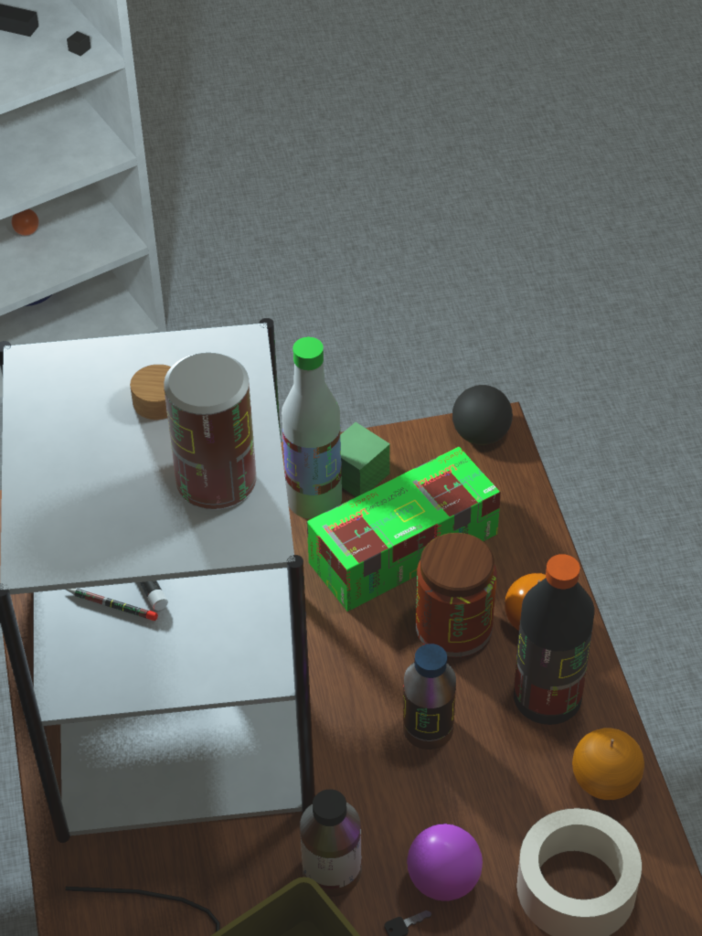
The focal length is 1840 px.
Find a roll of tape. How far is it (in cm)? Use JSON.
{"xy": [591, 841], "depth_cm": 169.8}
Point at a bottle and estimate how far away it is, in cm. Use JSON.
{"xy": [429, 698], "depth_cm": 172.8}
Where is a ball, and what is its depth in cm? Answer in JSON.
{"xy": [444, 862], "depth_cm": 163.9}
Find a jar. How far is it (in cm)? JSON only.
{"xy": [456, 594], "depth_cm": 178.2}
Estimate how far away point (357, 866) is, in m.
1.68
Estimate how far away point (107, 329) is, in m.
3.03
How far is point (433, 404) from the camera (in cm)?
293.0
